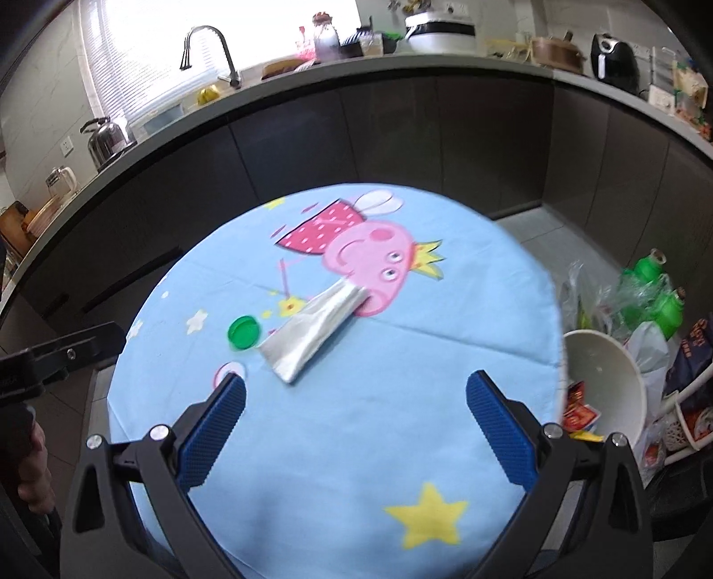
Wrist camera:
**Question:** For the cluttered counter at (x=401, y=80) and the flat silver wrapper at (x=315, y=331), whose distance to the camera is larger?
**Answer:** cluttered counter

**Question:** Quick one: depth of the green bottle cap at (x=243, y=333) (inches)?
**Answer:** 10.6

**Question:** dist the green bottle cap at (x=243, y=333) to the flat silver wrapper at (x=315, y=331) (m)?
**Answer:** 0.089

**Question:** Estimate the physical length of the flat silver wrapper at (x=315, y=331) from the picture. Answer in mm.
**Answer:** 111

